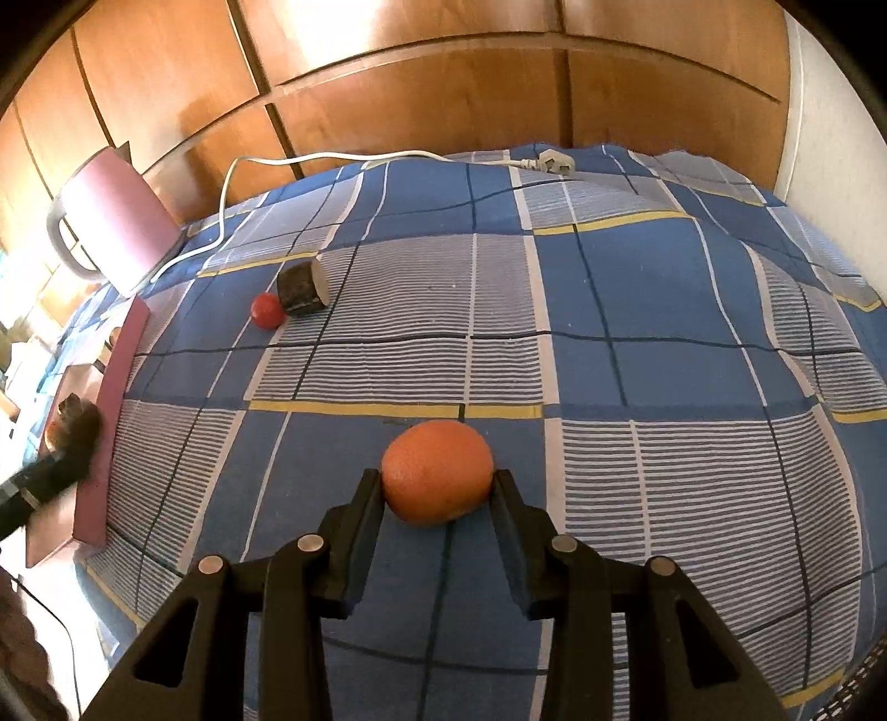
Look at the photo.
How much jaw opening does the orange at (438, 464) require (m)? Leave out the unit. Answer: 0.038
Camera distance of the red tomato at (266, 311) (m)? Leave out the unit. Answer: 0.207
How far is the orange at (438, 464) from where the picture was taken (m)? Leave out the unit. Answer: 0.105
